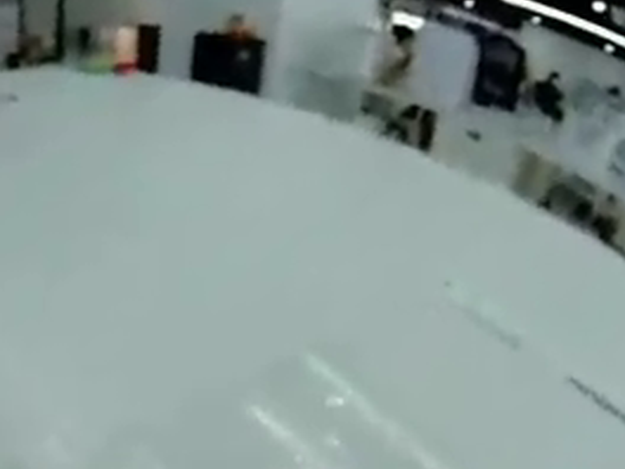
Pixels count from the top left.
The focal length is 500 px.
1. How far from the camera would you say point column 450, row 252 is (metres)? Number only.
0.588
2. How far does point column 110, row 410 lie from the point of view of this shot (metres)? Number only.
0.245
3. Need the closer of point column 1, row 347 and point column 403, row 188 to the camera.
point column 1, row 347
4. How far is point column 55, row 332 located from point column 218, row 13 (metres)? Number only.
2.627
5. Please tell me the depth of point column 55, row 332 as seen from the camera. (in metres) Number only.
0.292
6. does the camera sit more than 0.27 m from point column 522, row 410
Return a boolean.
true
7. Tell me if point column 218, row 13 is nearer to the camera than 1 m. Return a boolean.
false
8. How far would I have to move to get from point column 403, row 188 to point column 110, row 410 in a straight line (metres)? Number only.
0.625
